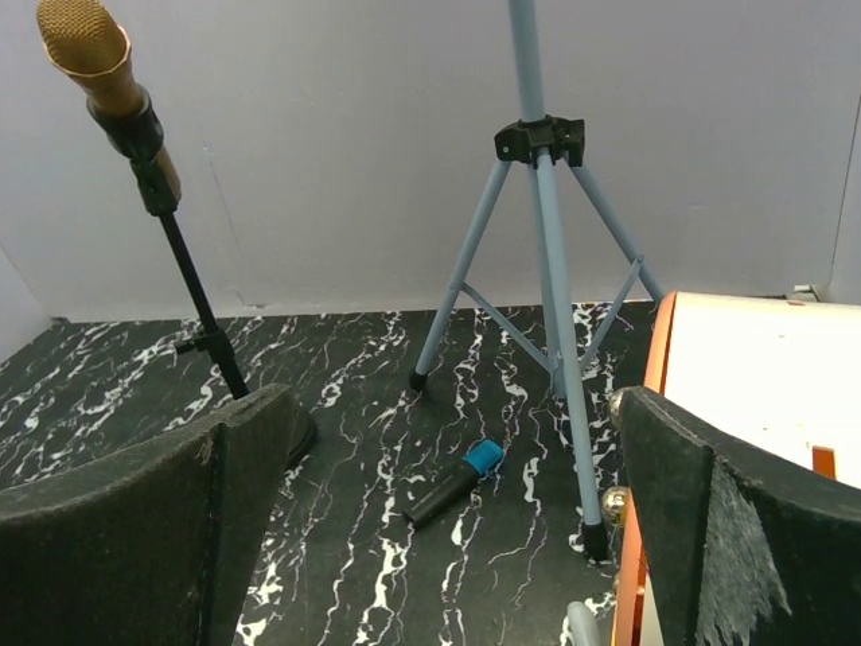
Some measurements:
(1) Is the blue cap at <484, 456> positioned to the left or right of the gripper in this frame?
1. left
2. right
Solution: 2
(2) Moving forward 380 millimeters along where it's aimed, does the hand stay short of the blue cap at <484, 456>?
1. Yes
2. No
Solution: 2
